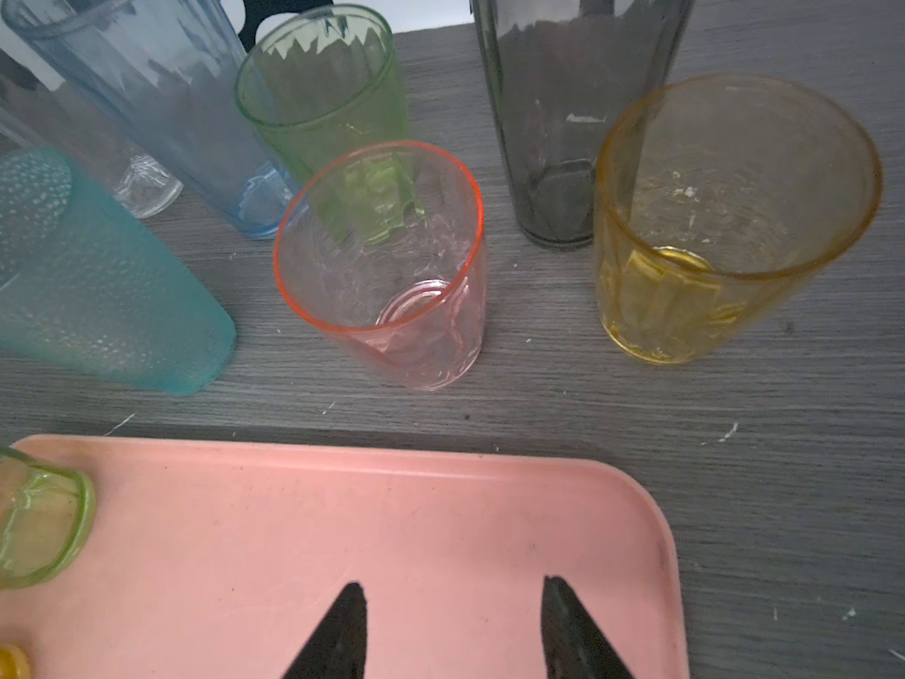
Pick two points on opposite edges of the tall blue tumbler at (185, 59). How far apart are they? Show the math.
Actual size ≈ 7.2 cm
Edges: (125, 128), (225, 15)
Size in pixels = sqrt((225 - 125)^2 + (128 - 15)^2) = 151 px
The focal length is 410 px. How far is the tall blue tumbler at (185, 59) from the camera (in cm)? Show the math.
Distance from the camera = focal length * actual size / size in pixels = 410 * 7.2 / 151 = 19.5 cm
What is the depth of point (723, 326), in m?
0.155
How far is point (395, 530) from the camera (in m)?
0.201
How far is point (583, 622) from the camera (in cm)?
7.6
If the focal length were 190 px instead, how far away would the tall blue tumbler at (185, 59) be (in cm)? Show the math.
Distance from the camera = focal length * actual size / size in pixels = 190 * 7.2 / 151 = 9.1 cm
